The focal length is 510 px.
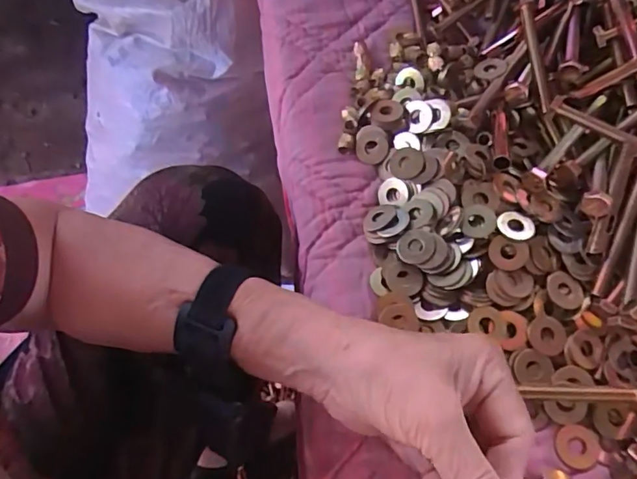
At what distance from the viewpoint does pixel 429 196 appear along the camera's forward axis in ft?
1.166

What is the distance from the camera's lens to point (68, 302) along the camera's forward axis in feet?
1.015

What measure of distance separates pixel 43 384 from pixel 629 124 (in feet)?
1.527

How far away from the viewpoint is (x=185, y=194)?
1.160ft

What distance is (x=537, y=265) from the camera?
33.3cm

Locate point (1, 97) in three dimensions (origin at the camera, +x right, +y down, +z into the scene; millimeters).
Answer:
(-757, -339, 1213)

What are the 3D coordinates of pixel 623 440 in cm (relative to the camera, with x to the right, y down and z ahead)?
(18.0, 11.9, 30.0)

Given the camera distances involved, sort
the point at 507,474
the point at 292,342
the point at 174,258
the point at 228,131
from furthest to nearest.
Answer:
1. the point at 228,131
2. the point at 174,258
3. the point at 292,342
4. the point at 507,474

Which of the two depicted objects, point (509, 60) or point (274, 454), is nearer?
point (509, 60)

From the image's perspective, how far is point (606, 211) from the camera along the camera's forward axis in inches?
12.95

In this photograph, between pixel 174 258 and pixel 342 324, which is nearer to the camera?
pixel 342 324

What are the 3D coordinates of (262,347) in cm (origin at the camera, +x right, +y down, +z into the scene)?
(-3.0, 5.8, 27.2)

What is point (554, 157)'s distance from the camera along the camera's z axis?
35.6cm

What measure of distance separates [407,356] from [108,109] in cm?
60.6

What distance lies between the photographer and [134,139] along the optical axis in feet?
2.272

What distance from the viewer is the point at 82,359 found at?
36.2 cm

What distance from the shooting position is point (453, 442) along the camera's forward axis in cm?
21.4

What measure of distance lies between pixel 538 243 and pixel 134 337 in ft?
0.881

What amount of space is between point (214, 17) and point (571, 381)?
0.523 metres

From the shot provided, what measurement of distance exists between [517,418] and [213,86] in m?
0.548

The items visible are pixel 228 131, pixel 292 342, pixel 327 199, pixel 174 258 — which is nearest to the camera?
pixel 292 342

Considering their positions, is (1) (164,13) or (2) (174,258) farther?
(1) (164,13)

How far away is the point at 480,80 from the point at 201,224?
0.803 ft
